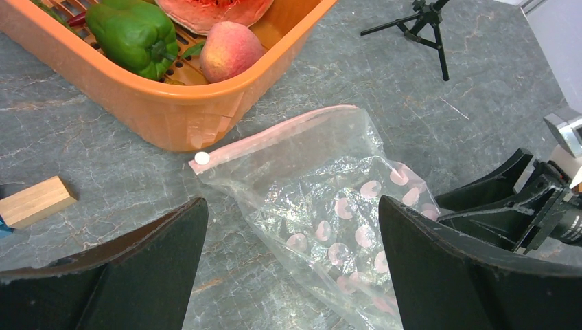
To bring the tool in line with the zipper at pixel [275, 135], nudge it left.
The forward distance from the fingertips along the tool axis to the zipper at pixel [275, 135] is nineteen centimetres.
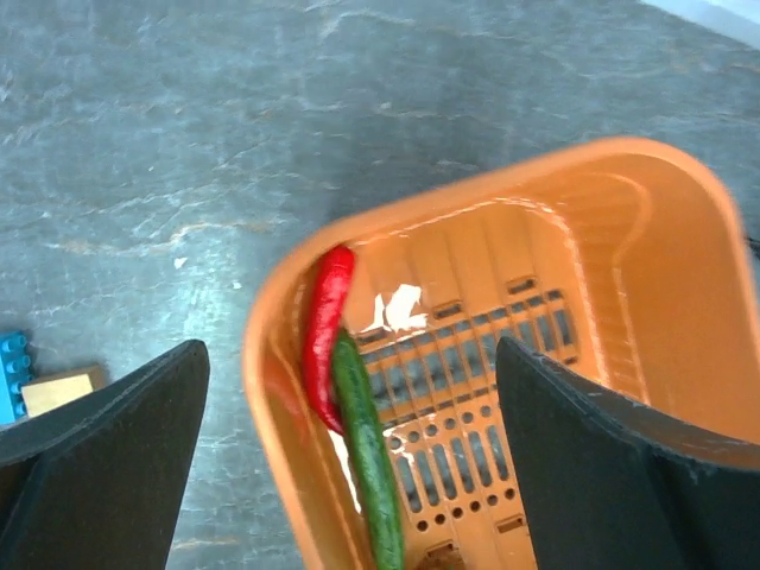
To bring the tool in line with the red pepper at pixel [325, 334], nudge it left.
The forward distance from the fingertips along the tool axis to the red pepper at pixel [325, 334] is thirteen centimetres.
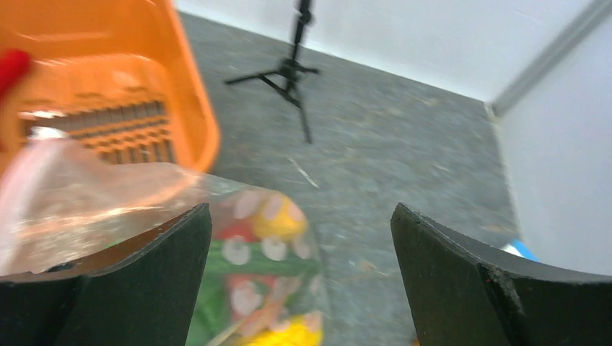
To bring the tool in line with the bagged food at pixel [278, 220], nudge it left.
The forward distance from the fingertips along the tool axis to the bagged food at pixel [278, 220] is eight centimetres.
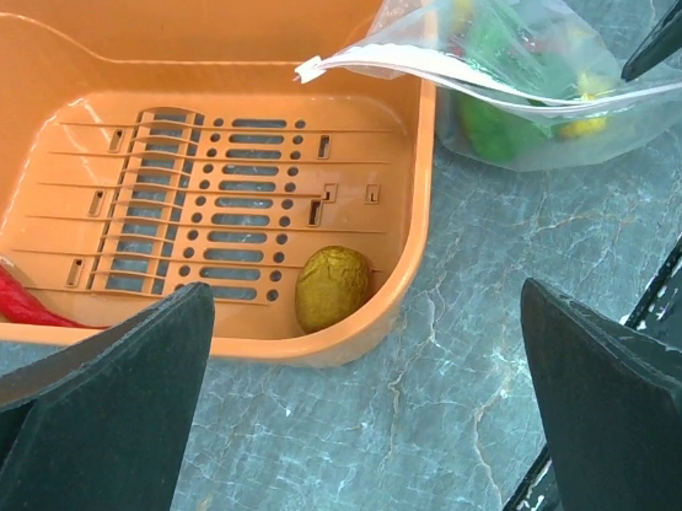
To bring the tool in line with the red pepper at pixel [9, 291], nudge it left.
The forward distance from the fingertips along the tool axis to the red pepper at pixel [9, 291] is fourteen centimetres.
